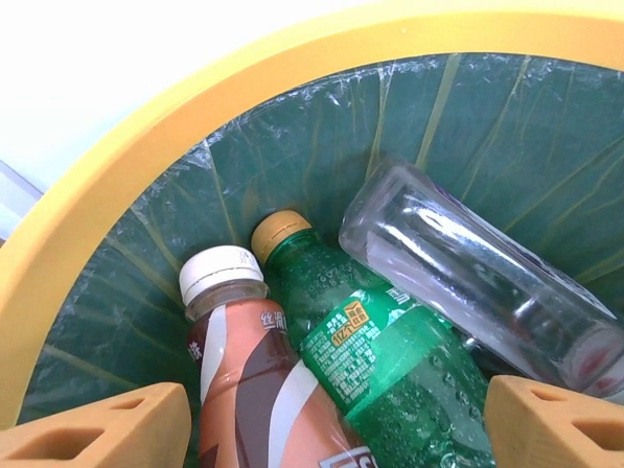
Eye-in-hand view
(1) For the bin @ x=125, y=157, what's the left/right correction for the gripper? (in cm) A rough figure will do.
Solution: left: 7
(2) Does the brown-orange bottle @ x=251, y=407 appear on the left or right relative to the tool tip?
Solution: left
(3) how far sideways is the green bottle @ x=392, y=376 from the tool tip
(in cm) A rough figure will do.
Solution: right: 2
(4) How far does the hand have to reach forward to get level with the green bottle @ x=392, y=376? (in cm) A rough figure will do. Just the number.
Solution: 3
